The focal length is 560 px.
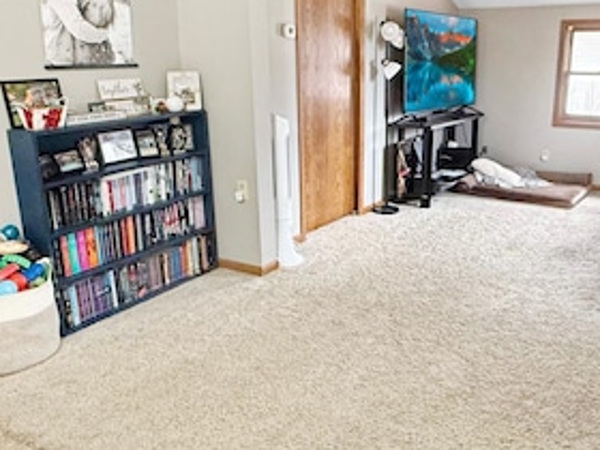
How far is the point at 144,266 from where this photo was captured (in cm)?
333

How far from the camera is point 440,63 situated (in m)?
5.07

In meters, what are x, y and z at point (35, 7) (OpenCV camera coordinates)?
(-1.24, -1.05, 2.79)

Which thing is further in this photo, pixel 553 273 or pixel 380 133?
pixel 380 133

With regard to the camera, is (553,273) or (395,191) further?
(395,191)

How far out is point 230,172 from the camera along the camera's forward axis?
3.50 metres

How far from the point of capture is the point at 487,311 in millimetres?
2959

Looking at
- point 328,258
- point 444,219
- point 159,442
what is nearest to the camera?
point 159,442

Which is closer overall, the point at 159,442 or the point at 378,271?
the point at 159,442

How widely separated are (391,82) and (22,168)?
10.5 feet

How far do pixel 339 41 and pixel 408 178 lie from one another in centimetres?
155

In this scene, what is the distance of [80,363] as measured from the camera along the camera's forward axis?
2712 millimetres

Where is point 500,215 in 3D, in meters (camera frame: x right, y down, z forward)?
(1.79, -0.09, 4.70)

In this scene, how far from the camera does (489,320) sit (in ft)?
9.39

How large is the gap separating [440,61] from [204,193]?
2789mm

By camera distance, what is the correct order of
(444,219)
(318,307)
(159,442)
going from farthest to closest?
(444,219) > (318,307) > (159,442)

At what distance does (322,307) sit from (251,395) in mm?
855

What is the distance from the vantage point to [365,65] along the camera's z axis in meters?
4.51

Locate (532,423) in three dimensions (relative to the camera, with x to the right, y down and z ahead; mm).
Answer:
(896, 746, 2062)

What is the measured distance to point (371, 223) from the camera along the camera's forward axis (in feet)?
15.2

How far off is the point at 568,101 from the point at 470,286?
333 centimetres

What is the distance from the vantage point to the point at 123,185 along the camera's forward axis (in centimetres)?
312

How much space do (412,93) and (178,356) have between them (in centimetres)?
326
